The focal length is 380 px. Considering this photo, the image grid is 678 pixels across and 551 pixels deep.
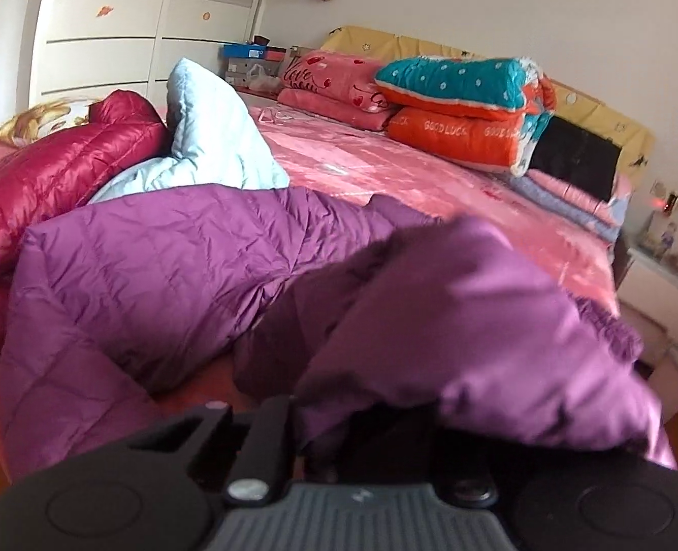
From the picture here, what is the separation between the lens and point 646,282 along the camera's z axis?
115.5 cm

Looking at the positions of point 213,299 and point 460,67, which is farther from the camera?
point 460,67

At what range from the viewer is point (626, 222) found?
1.460 m

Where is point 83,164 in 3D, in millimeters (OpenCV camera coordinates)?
(-246, -108, 294)

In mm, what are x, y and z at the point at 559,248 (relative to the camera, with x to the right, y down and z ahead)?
(596, -79, 915)

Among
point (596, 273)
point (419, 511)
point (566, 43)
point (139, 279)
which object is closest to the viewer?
point (419, 511)

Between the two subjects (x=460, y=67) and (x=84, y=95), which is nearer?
(x=460, y=67)

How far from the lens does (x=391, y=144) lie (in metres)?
1.429

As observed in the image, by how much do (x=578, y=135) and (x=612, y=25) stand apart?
2.447ft

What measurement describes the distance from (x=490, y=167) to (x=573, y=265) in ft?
1.932

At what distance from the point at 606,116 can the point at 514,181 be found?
2.189ft

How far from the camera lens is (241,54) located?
2.213 m

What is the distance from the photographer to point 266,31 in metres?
2.367

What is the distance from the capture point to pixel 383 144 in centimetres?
138.8

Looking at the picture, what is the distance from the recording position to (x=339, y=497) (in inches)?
2.30

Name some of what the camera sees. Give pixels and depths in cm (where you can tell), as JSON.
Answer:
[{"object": "red jacket", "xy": [59, 177], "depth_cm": 27.4}, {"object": "purple quilted jacket", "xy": [170, 258], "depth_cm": 28.8}, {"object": "stacked quilts", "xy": [460, 101], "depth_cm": 122.5}, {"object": "bed", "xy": [414, 172]}]

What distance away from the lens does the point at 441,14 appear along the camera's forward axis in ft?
5.546

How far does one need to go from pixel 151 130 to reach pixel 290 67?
168.2 centimetres
